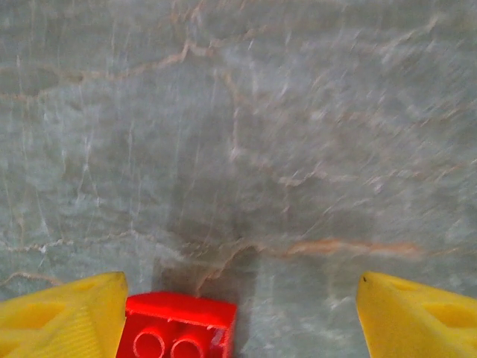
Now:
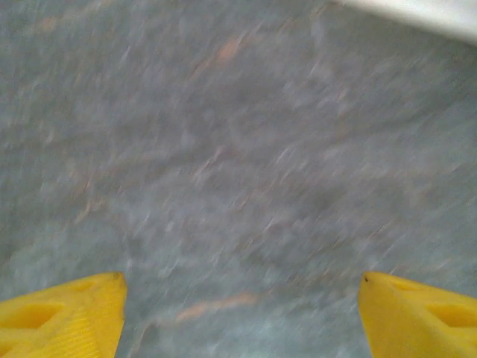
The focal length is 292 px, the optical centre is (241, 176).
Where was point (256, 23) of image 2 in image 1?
out of view
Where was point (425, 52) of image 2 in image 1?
out of view
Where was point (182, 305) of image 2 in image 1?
[305, 234]
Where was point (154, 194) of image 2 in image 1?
[305, 58]
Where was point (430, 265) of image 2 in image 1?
out of view
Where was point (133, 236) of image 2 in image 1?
[252, 114]
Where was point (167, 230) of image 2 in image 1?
[312, 119]
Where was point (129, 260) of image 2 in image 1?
[236, 148]
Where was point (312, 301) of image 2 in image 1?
out of view
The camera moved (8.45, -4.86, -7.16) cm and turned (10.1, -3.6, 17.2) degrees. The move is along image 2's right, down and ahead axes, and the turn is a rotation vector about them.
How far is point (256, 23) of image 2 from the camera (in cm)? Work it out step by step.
In image 1: out of view, so can't triangulate
Depth: about 20.3 cm
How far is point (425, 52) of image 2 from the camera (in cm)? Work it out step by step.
In image 1: out of view, so can't triangulate
Depth: about 17.6 cm
